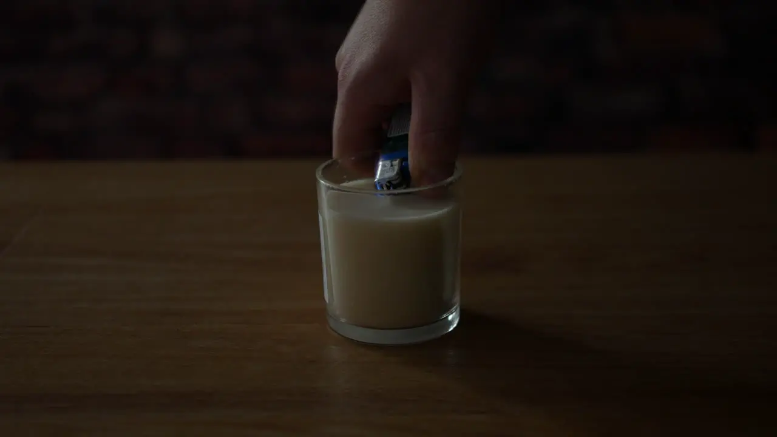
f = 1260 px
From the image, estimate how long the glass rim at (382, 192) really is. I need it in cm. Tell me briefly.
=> The longest measurement of the glass rim at (382, 192) is around 7.5 cm.
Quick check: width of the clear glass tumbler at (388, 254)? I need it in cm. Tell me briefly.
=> To fit around the clear glass tumbler at (388, 254), the fingers should spread 7.4 cm.
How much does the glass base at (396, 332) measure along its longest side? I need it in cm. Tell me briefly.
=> Along its longest axis, the glass base at (396, 332) measures 6.4 cm.
